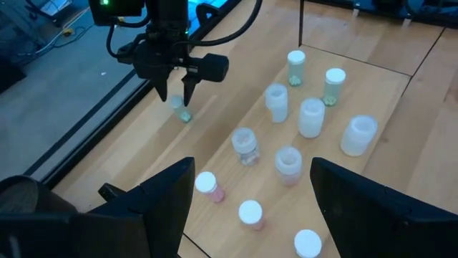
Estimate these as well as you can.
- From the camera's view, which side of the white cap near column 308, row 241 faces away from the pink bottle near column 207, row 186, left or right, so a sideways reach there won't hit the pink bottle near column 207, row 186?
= right
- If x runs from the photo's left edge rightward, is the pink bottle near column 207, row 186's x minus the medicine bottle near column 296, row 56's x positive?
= no
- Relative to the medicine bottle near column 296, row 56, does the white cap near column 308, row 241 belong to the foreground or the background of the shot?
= the foreground
